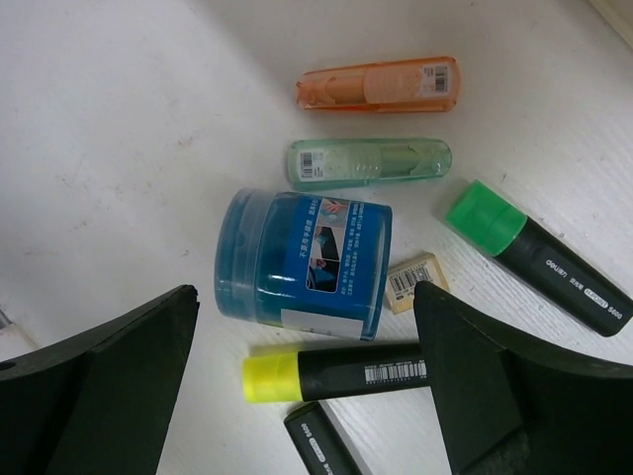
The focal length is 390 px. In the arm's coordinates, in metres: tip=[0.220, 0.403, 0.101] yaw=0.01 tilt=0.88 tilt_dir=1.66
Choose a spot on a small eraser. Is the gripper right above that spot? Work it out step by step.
Small eraser: pixel (422, 267)
Spot straight below the gripper: (307, 288)
Offset right in the picture ≈ 0.053 m
Offset up in the picture ≈ 0.004 m
Picture right, in the arm's axes = (cos(yaw), sin(yaw)) = (cos(0.01), sin(0.01)) = (1.000, 0.010)
Picture up, in the arm's axes = (-sin(yaw), cos(yaw)) = (-0.010, 1.000)
Move = offset right · picture right + offset up · picture up = 0.053 · (1.000, 0.010) + 0.004 · (-0.010, 1.000) = (0.053, 0.005) m
Goal = tip + move = (0.220, 0.403) + (0.053, 0.005) = (0.273, 0.408) m
Distance to move = √(0.053² + 0.005²) = 0.053 m
Lined up (within 0.02 m)? 0.053 ≥ 0.02, so no
